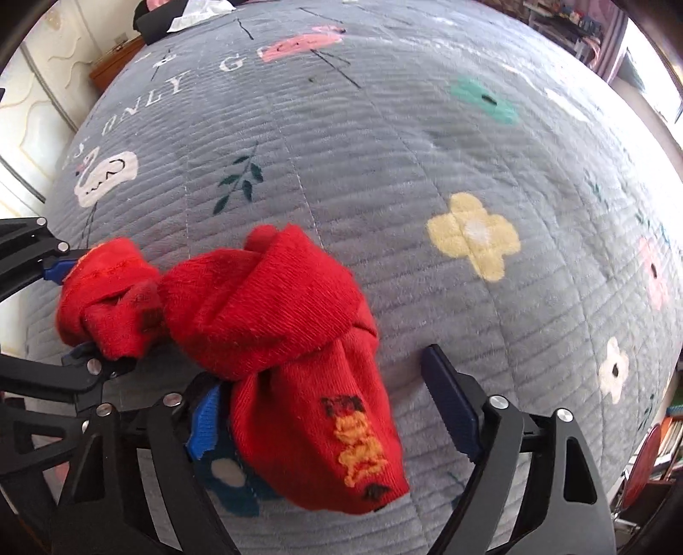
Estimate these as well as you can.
The estimated distance from the surface at (456,382) to the surface at (326,130) is 15.9 cm.
A straight line from the surface at (348,480) to the surface at (206,147) would be 20.5 cm long.
The depth of the surface at (167,365) is 11.0 cm.
